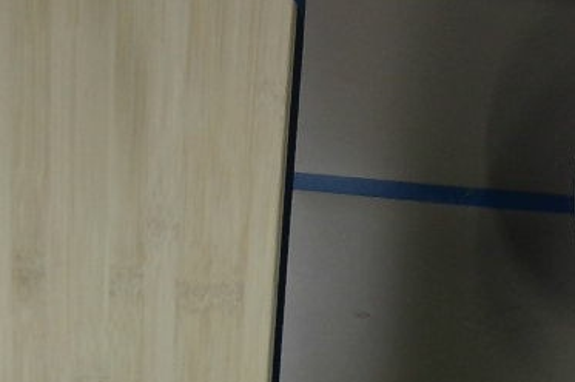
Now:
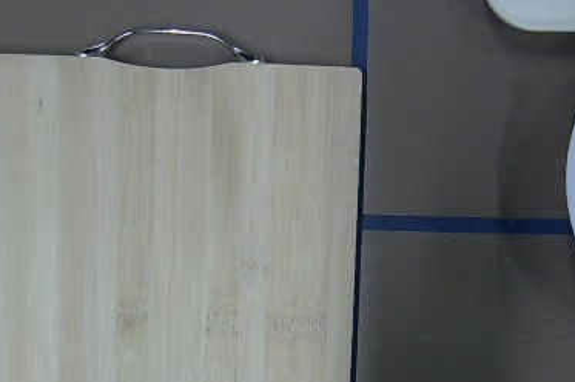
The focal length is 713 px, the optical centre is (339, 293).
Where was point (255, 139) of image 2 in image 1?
[166, 75]
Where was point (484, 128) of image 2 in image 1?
[444, 75]
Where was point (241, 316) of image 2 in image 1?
[148, 280]
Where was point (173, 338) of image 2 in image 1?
[73, 299]
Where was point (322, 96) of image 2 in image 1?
[245, 28]
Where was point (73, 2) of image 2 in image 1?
out of view
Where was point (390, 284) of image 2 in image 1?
[323, 254]
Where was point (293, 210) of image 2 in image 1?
[209, 162]
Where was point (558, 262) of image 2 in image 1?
[523, 242]
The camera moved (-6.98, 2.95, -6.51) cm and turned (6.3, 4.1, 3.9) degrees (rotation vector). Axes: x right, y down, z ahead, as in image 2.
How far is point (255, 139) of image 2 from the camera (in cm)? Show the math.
Same point in image 1: (166, 75)
Lens distortion: small
With the camera's turn undone = (166, 75) rotated by (-6.3, -4.1, -3.9) degrees = (104, 168)
Parallax in x = 104 - 255 = -151 px
Pixels from centre = 104 - 339 = -235 px
Depth = (focal length · move right - pixels from centre · move ahead) / parallax = (713 · (-6.98) - (-235) · (-6.51)) / (-151) = (-4976.74 - 1529.85) / (-151) = -6506.59 / (-151) = 43.1 cm
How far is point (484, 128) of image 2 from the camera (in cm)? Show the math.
Same point in image 1: (444, 75)
Lens distortion: small
With the camera's turn undone = (444, 75) rotated by (-6.3, -4.1, -3.9) degrees = (378, 155)
Parallax in x = 378 - 484 = -106 px
Pixels from centre = 378 - 339 = 39 px
Depth = (focal length · move right - pixels from centre · move ahead) / parallax = (713 · (-6.98) - 39 · (-6.51)) / (-106) = (-4976.74 - (-253.89)) / (-106) = -4722.85 / (-106) = 44.6 cm
